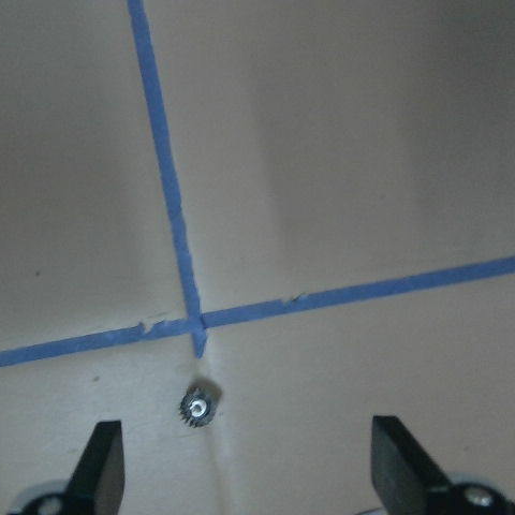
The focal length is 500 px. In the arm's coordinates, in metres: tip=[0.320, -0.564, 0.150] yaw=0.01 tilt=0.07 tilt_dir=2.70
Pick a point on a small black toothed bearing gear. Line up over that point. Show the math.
Small black toothed bearing gear: pixel (197, 407)
Going straight down, the gripper lands at: (244, 335)
Gap right in the image ≈ -0.030 m
Gap up in the image ≈ -0.047 m
Image right, in the arm's axes = (cos(yaw), sin(yaw)) = (cos(0.01), sin(0.01)) = (1.000, 0.010)
Image up, in the arm's axes = (-sin(yaw), cos(yaw)) = (-0.010, 1.000)
Move = gap right · image right + gap up · image up = -0.030 · (1.000, 0.010) + (-0.047) · (-0.010, 1.000) = (-0.030, -0.047) m
New position = tip + move = (0.320, -0.564) + (-0.030, -0.047) = (0.290, -0.611) m
Distance to move = √((-0.030)² + (-0.047)²) = 0.056 m
Already lined up (within 0.02 m)? 0.056 ≥ 0.02, so no
